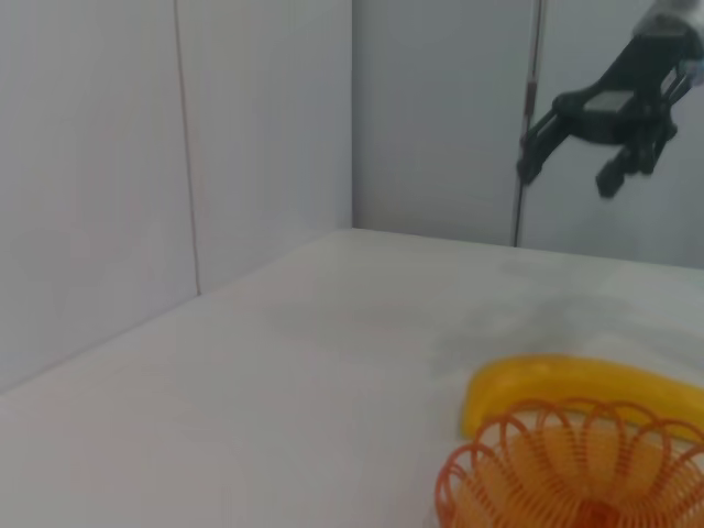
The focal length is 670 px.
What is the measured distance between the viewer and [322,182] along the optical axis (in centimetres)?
91.0

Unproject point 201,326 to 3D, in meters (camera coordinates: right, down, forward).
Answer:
(-0.133, 0.055, 0.627)

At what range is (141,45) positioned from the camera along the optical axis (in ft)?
1.885

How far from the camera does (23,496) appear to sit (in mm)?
387

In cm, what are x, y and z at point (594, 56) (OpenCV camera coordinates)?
(30.1, -25.5, 81.7)

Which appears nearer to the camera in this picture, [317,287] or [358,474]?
[358,474]

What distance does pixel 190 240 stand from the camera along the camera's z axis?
2.208ft

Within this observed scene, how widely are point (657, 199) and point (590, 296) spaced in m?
0.224

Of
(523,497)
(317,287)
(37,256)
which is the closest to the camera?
(523,497)

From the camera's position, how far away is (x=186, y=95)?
2.081 ft

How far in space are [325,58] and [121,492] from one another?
629 millimetres

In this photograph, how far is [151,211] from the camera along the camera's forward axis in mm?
616

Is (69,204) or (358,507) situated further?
(69,204)

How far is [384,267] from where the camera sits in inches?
31.29

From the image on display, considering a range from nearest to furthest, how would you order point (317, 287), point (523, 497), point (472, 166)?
1. point (523, 497)
2. point (317, 287)
3. point (472, 166)

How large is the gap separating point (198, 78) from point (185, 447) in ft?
1.207

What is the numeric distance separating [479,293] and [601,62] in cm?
34.0

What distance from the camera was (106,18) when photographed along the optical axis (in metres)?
0.535

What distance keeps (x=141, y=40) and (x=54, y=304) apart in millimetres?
233

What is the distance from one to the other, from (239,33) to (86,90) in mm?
216

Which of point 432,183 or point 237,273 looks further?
point 432,183

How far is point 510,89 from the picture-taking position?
0.868m

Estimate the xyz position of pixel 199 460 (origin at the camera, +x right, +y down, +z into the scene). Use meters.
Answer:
(-0.090, 0.120, 0.419)
